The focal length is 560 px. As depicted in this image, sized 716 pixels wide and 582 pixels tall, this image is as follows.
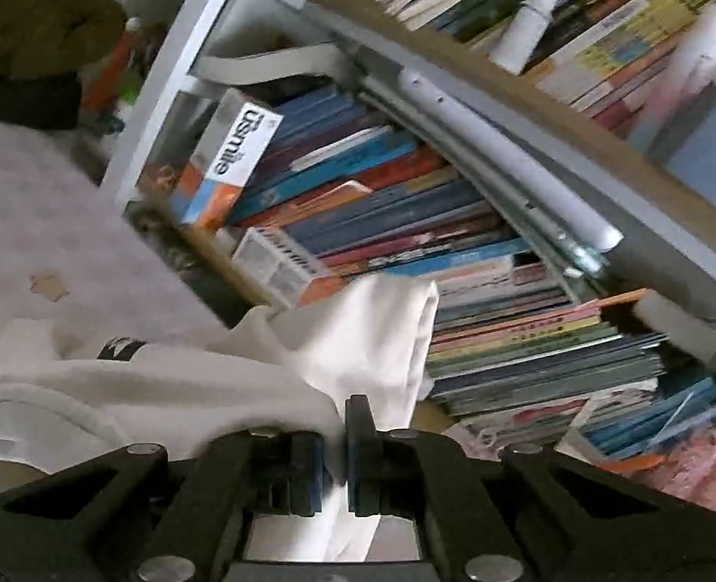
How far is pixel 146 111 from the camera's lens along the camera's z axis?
0.561 m

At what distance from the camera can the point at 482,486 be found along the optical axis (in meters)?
0.077

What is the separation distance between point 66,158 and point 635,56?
25.45 inches

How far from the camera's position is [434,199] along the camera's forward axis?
514mm

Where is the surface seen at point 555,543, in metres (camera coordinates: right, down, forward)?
(0.025, 0.032, 0.063)

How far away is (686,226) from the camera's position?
0.359 m

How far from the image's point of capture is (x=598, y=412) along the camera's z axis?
17.89 inches

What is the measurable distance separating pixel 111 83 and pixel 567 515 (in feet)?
2.413

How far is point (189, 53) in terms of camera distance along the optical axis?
0.541 metres

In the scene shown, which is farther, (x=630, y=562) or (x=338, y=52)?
(x=338, y=52)

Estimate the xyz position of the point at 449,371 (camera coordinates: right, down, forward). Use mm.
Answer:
(86, 76, 515)

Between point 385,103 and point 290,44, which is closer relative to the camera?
point 385,103

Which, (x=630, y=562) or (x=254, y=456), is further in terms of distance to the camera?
(x=254, y=456)

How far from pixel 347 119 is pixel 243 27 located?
7.92 inches

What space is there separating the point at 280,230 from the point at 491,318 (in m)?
0.234

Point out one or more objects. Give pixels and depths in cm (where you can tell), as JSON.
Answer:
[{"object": "shirt", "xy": [109, 389]}, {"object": "bookshelf", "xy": [497, 242], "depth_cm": 48.0}]

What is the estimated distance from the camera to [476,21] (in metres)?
0.476

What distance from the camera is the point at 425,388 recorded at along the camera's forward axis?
19.73 inches
